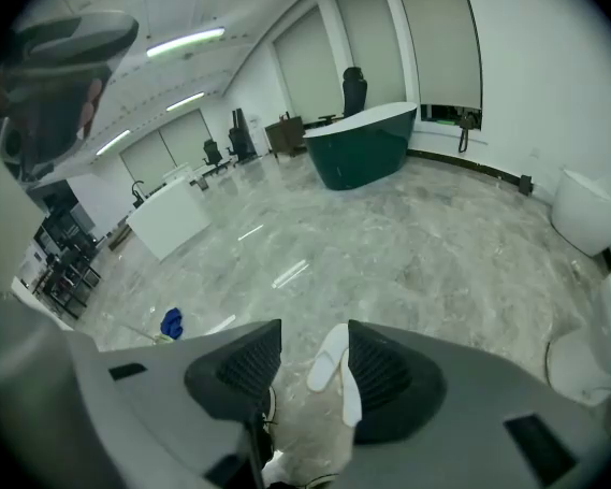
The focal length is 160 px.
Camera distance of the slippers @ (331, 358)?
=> Close to 19.5 inches.
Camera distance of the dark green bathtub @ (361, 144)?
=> Close to 42.5 inches.
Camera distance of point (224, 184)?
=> Close to 121.5 inches.
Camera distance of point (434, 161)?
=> Close to 57.9 inches.
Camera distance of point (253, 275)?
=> Close to 36.1 inches.
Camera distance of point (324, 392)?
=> Close to 16.6 inches.
